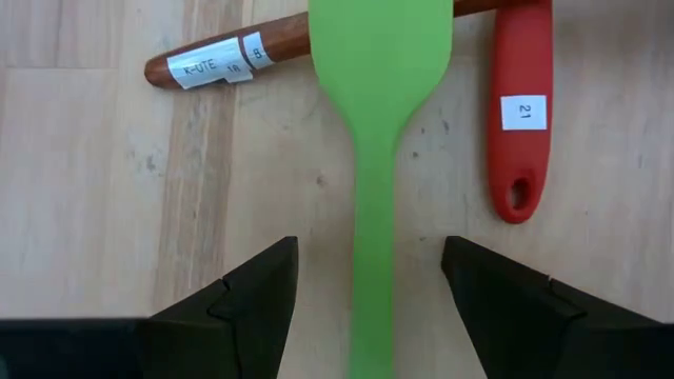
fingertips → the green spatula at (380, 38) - 6.2 centimeters.
